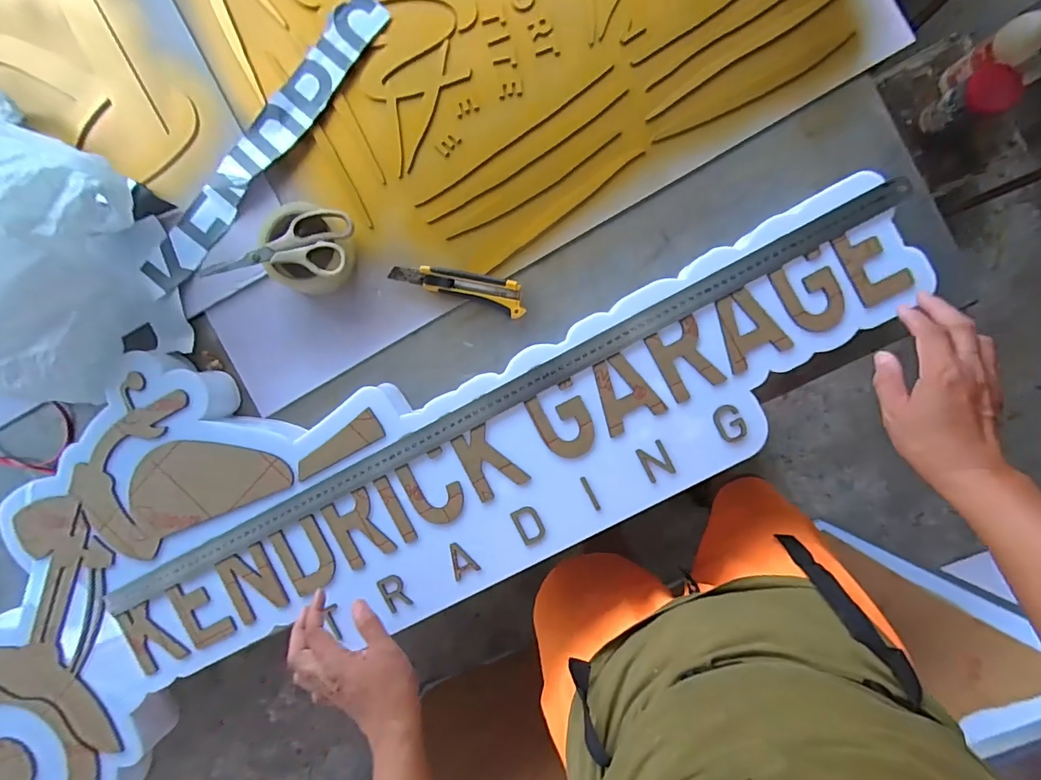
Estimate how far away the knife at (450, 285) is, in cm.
60.4
